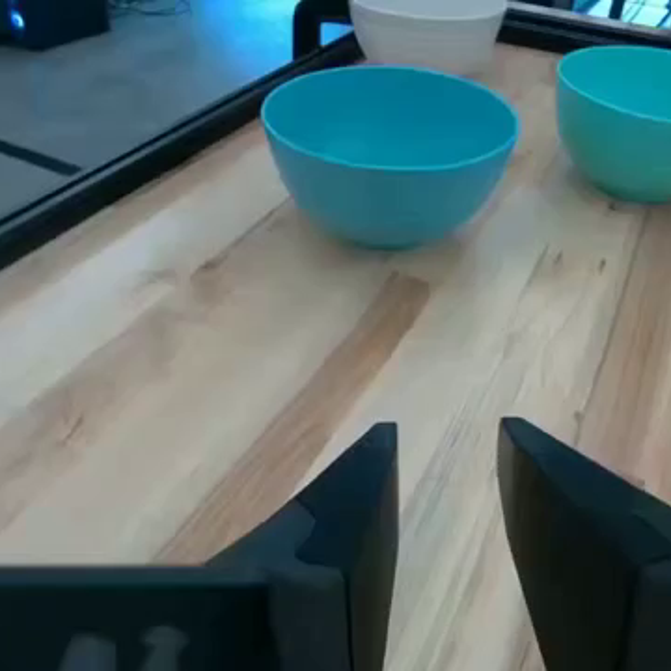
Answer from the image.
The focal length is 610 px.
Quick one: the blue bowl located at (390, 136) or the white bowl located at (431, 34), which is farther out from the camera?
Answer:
The white bowl
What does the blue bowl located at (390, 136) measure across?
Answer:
Approx. 0.125 m
